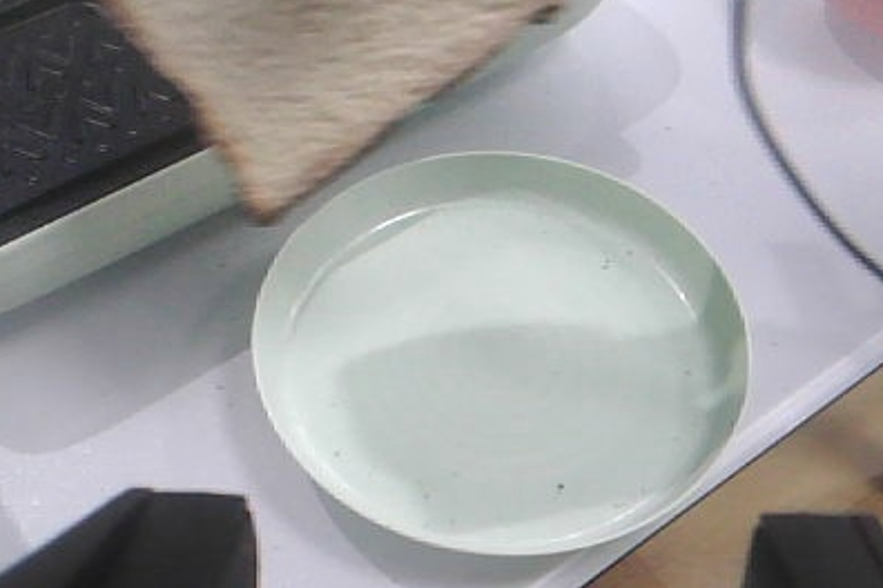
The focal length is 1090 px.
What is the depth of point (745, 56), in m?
0.547
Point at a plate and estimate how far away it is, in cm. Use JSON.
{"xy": [502, 348], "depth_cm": 42.1}
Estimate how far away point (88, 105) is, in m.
0.412
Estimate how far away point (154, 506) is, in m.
0.107
